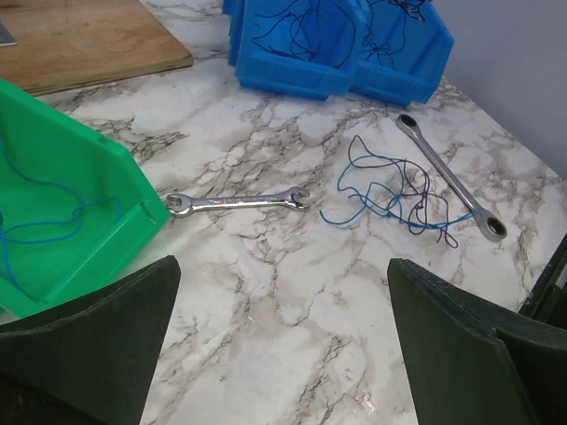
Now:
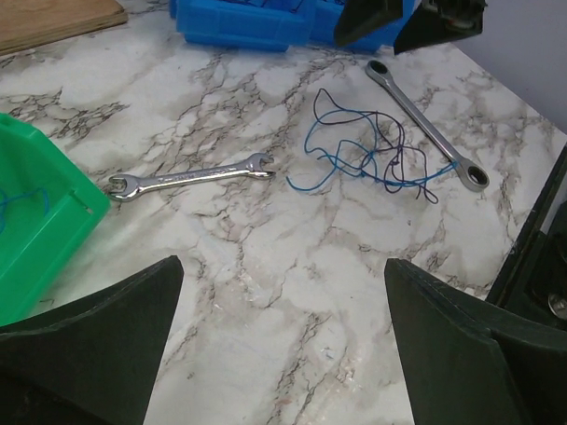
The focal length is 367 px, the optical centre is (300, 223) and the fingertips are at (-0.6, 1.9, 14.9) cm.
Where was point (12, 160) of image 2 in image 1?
[98, 172]
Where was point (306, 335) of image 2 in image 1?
[328, 355]
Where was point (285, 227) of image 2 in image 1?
[315, 255]
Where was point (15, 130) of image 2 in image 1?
[108, 148]
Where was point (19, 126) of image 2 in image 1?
[111, 144]
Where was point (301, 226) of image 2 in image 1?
[330, 256]
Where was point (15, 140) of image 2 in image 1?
[107, 155]
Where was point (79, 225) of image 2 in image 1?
[143, 232]
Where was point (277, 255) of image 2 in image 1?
[307, 279]
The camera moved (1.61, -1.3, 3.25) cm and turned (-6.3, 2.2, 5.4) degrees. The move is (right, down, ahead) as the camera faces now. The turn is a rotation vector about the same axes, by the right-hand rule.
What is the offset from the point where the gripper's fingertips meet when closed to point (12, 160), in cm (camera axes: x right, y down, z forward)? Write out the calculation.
In image 1: (98, 172)
Lens distortion: small
With the camera's turn undone = (98, 172) rotated by (6.3, -2.2, -5.4) degrees = (69, 149)
Disparity in x = 69 - 12 = 57 px
Pixels from centre = 69 - 300 = -231 px
Depth = (focal length * move right - pixels from centre * move ahead) / disparity = (367 * 1.61 - (-231) * 3.25) / 57 = (590.87 - (-750.75)) / 57 = 1341.62 / 57 = 23.5 cm
Right of the camera ~ -18.8 cm
Down from the camera ~ -4.1 cm
From the fingertips = (right, down, depth) - fingertips = (-18.8, -4.1, 23.5) - (-0.6, 1.9, 14.9) = (-18.2, -6.0, 8.6) cm
Between the fingers? no
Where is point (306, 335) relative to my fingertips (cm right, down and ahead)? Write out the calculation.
In image 1: (328, 355)
Lens distortion: small
With the camera's turn undone = (328, 355) rotated by (6.3, -2.2, -5.4) degrees = (323, 308)
Disparity in y = 308 - 335 = -27 px
Pixels from centre = 308 - 223 = 85 px
Depth = (focal length * move down - pixels from centre * move ahead) / disparity = (367 * (-1.3) - 85 * 3.25) / (-27) = (-477.1 - 276.25) / (-27) = -753.35 / (-27) = 27.9 cm
Right of the camera = (x - centre x) * depth / focal length = (306 - 300) * 27.9 / 367 = 0.5 cm
Down from the camera = (y - centre y) * depth / focal length = (335 - 223) * 27.9 / 367 = 8.5 cm
From the fingertips = (right, down, depth) - fingertips = (0.5, 8.5, 27.9) - (-0.6, 1.9, 14.9) = (1.1, 6.6, 13.0) cm
Between the fingers? no
